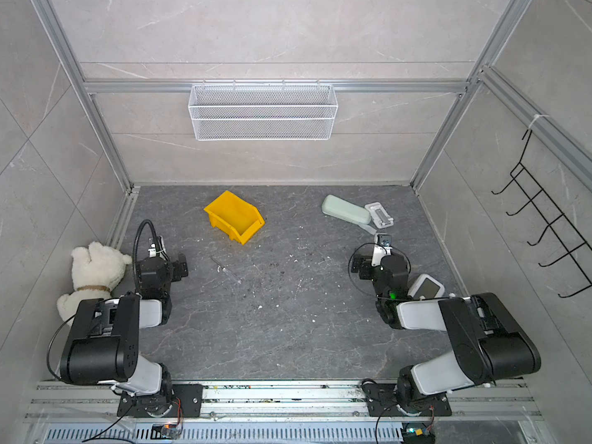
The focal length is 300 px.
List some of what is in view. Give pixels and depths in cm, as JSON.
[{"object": "white wire mesh basket", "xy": [212, 117], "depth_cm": 95.8}, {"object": "clear plastic box", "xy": [381, 218], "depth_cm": 111.0}]
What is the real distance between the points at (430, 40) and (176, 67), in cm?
73.6
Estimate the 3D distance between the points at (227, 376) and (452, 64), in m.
1.10
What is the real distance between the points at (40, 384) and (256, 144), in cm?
95.6
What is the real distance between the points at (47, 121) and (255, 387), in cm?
88.4
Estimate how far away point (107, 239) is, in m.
1.13
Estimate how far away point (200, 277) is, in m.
0.97
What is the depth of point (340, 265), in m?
1.00
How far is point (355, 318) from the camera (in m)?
0.89
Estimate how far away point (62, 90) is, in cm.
87.9
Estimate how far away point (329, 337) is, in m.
0.85
